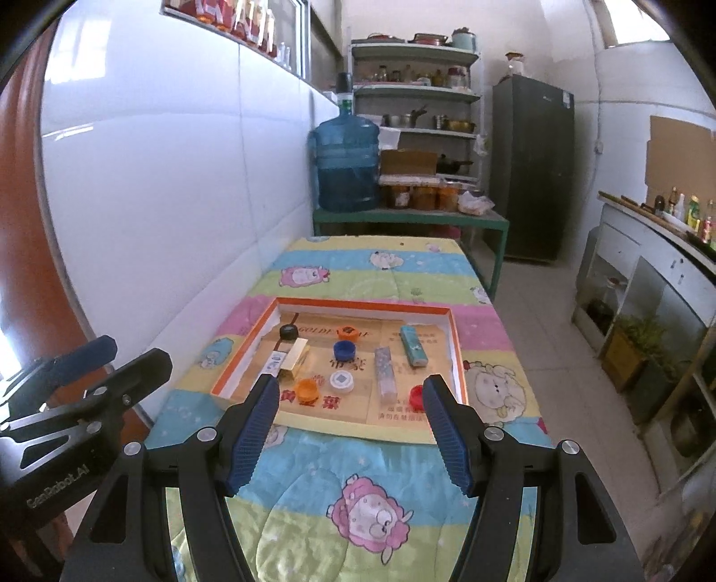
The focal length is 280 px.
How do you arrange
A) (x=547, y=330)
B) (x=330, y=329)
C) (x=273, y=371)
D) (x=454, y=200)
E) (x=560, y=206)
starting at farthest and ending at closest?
(x=560, y=206), (x=547, y=330), (x=454, y=200), (x=330, y=329), (x=273, y=371)

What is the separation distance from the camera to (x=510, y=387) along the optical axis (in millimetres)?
322

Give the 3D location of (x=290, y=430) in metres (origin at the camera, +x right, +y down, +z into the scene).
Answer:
(-0.072, 0.142, 0.290)

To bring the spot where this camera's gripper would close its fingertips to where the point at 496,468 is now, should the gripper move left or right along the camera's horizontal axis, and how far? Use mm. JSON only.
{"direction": "right", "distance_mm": 39}

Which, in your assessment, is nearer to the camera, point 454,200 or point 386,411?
point 386,411

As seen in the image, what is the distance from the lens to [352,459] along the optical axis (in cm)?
25.9

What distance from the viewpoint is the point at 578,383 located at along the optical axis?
34.80 inches

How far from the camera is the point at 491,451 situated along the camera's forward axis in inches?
2.63

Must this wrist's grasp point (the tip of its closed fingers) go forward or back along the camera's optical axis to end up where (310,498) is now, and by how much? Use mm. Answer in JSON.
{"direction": "forward", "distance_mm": 92}

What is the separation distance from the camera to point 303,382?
33.8 cm

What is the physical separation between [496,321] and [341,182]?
2.788 feet

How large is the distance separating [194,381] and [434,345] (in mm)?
362

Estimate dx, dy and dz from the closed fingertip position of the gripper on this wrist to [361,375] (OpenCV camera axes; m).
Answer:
(0.011, 0.055, 0.227)

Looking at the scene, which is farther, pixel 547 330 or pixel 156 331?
pixel 547 330

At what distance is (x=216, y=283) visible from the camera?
46.4 centimetres

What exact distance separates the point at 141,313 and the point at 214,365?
0.140 m

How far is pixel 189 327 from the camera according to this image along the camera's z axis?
387mm

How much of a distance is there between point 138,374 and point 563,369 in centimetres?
139.8

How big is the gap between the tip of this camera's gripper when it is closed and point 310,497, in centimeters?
18.2

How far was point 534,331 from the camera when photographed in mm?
1210

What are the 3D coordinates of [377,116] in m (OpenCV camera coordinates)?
(0.183, -1.437, 1.727)

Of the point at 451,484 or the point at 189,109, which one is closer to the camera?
the point at 451,484

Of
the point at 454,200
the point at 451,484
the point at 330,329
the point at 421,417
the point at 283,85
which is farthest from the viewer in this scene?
the point at 454,200

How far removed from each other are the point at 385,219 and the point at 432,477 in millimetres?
968

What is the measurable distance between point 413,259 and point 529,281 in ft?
4.839

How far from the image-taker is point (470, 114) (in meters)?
1.726

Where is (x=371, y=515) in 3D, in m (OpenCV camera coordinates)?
(0.018, 0.195, 0.204)
